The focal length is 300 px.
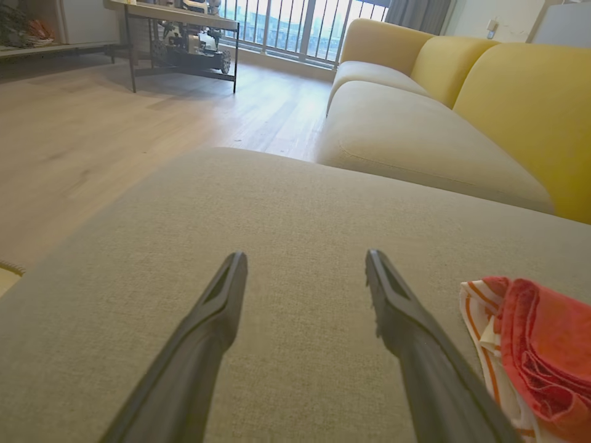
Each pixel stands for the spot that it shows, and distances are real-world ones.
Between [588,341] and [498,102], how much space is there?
1.200 m

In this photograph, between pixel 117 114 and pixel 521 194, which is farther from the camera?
pixel 117 114

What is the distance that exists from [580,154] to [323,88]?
272.1 cm

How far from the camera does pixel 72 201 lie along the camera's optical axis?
91.7cm

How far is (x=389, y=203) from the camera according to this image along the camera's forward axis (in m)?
0.395

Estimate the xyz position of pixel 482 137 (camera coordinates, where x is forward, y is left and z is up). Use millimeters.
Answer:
(1001, -635, 285)

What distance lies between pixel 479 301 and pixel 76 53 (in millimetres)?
3158

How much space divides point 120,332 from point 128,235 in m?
0.110

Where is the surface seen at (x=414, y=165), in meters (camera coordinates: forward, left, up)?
(0.668, -0.265, 0.126)

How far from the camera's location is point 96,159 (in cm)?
113.8

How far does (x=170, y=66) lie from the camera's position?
2566 mm

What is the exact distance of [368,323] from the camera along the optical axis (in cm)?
22.8

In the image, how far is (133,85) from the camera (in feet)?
6.127

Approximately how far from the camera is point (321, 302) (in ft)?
0.783

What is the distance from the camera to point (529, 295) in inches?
8.11

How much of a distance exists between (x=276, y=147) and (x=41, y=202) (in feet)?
3.181

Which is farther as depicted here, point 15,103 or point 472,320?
point 15,103

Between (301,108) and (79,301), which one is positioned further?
(301,108)

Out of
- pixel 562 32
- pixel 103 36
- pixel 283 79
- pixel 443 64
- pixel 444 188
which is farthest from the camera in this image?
pixel 283 79

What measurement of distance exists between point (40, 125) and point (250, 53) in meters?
2.928

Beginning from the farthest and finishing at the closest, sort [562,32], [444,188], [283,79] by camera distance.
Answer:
[283,79] > [562,32] > [444,188]

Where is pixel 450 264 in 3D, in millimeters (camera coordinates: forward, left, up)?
(299, -159, -44)

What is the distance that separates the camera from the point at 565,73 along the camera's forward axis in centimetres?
81.5
